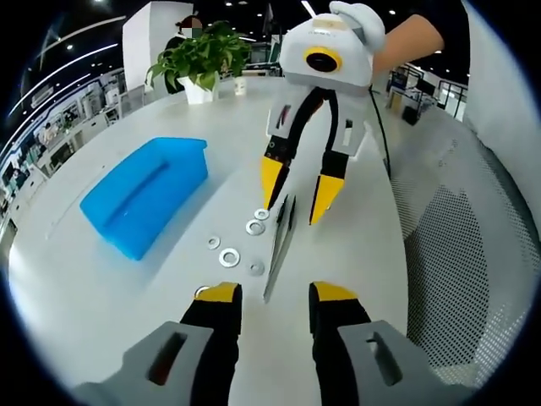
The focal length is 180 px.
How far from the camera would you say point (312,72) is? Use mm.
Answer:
112 mm
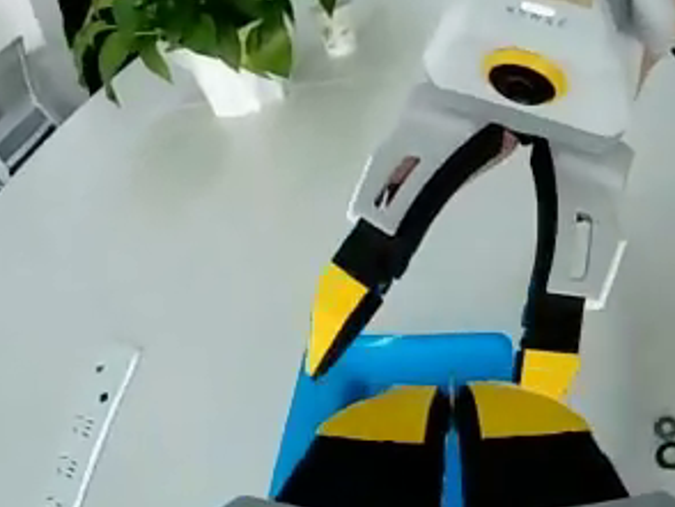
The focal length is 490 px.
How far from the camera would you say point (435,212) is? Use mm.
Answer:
196 mm
